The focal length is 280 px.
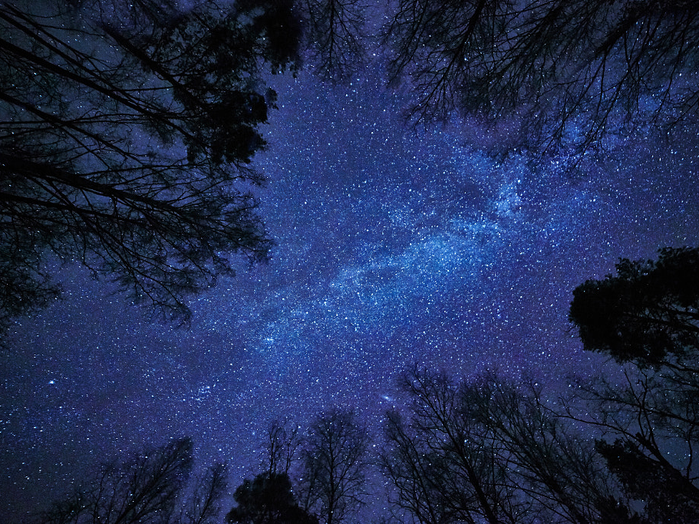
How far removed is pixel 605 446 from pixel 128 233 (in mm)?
11330

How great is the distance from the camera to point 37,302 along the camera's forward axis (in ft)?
18.3

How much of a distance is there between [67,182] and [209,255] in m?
1.95

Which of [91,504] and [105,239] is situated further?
[91,504]

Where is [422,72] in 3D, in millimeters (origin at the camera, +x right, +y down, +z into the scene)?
(1130, -2865, 4136)

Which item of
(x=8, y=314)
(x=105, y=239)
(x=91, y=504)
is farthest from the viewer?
(x=91, y=504)

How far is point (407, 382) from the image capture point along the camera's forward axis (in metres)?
8.28

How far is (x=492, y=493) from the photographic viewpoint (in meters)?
5.63

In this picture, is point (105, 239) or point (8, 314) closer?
point (105, 239)

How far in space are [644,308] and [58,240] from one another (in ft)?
34.9

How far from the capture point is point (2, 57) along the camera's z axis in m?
3.86

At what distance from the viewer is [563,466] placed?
240 inches

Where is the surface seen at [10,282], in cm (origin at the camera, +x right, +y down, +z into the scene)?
(-583, 36, 522)

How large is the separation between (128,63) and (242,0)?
2.03m

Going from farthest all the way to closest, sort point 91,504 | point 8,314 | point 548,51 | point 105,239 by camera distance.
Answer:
1. point 91,504
2. point 8,314
3. point 105,239
4. point 548,51

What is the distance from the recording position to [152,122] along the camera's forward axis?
4.25 m

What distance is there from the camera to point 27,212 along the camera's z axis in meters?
4.11

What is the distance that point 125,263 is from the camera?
456 cm

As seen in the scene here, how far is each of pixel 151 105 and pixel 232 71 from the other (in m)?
1.44

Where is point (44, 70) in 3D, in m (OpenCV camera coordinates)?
(-4.20, -2.66, 4.16)

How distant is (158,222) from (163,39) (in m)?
2.82

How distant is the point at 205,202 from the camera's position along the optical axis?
467 centimetres

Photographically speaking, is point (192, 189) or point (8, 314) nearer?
point (192, 189)
